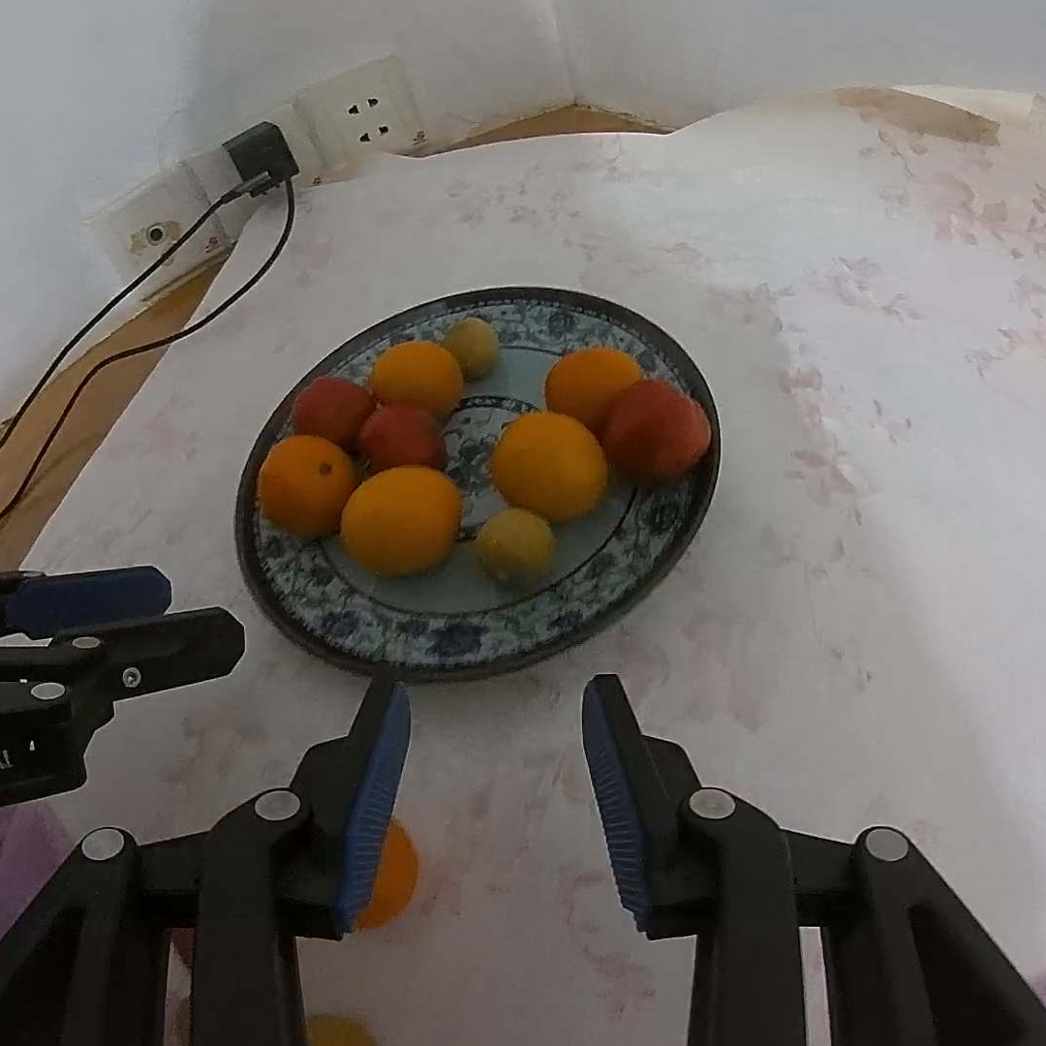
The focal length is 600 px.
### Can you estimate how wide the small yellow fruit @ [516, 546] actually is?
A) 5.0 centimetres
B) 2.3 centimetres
B)

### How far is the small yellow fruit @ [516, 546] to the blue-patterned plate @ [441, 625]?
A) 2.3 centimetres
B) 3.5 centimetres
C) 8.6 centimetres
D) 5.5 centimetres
B)

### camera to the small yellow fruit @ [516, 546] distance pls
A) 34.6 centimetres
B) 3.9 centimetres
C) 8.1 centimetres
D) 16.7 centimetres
D)

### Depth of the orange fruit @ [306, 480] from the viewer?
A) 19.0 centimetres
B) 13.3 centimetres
A)

